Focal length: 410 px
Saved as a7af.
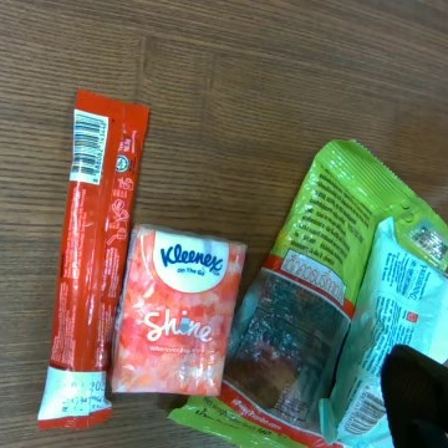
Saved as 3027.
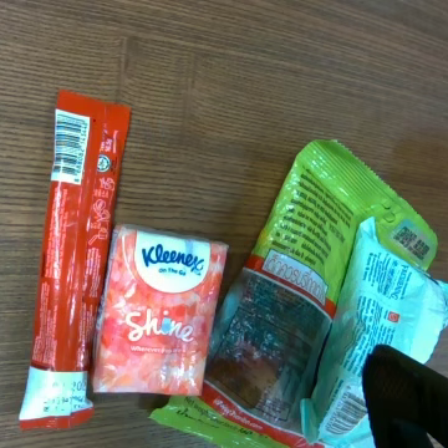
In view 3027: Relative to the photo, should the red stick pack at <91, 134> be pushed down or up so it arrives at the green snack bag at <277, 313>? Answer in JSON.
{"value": "down"}

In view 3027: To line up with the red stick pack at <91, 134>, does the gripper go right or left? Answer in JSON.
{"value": "left"}

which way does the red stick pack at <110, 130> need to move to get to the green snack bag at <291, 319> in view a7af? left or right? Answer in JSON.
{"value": "right"}

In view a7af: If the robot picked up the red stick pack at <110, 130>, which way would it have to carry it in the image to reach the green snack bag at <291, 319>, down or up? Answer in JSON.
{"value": "down"}

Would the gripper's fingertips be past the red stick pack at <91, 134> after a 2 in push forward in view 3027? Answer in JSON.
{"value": false}

